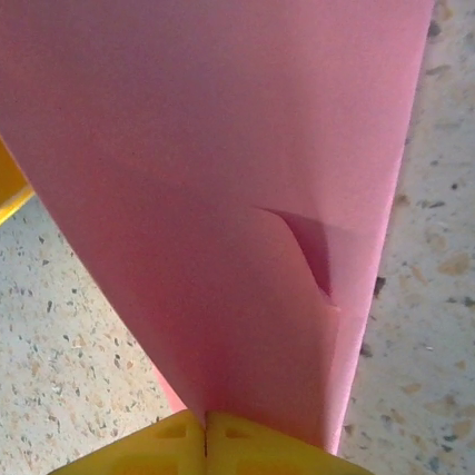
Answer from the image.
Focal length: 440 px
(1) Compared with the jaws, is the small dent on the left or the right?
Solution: Right!
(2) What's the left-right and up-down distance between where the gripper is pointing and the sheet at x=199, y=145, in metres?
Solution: 0.002 m to the left and 0.058 m up in the gripper frame.
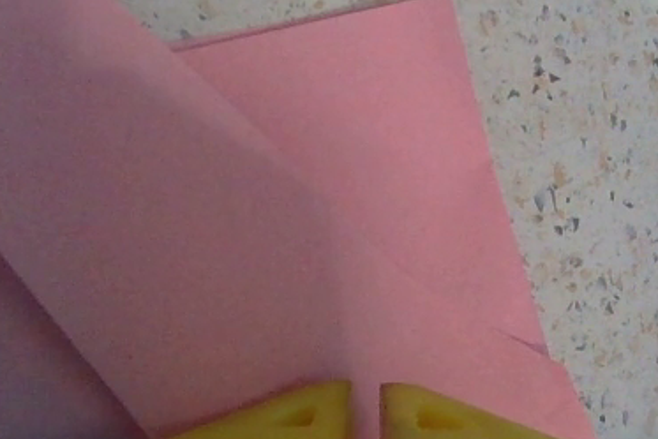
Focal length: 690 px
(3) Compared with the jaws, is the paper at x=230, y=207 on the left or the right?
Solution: Left!
